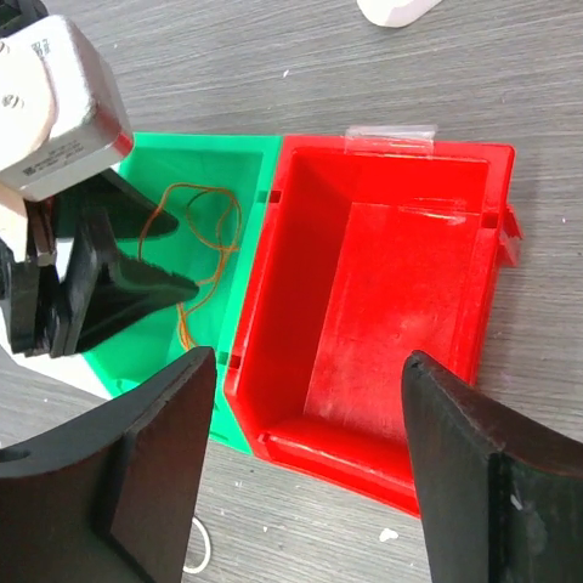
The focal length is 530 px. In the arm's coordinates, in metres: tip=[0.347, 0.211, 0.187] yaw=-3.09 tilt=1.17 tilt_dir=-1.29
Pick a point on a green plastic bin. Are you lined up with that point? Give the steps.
Green plastic bin: at (213, 160)
Spot straight below the gripper: (449, 394)
Gap right in the image ≈ -0.116 m
Gap up in the image ≈ 0.139 m
Image right, in the arm's axes = (cos(yaw), sin(yaw)) = (cos(-3.09), sin(-3.09)) = (-0.999, -0.052)
Image up, in the arm's axes = (-sin(yaw), cos(yaw)) = (0.052, -0.999)
Move = gap right · image right + gap up · image up = -0.116 · (-0.999, -0.052) + 0.139 · (0.052, -0.999) = (0.123, -0.133) m
Goal = tip + move = (0.347, 0.211) + (0.123, -0.133) = (0.470, 0.078) m
Distance to move = √(0.123² + (-0.133)²) = 0.181 m
Lined up (within 0.02 m)? 0.181 ≥ 0.02, so no
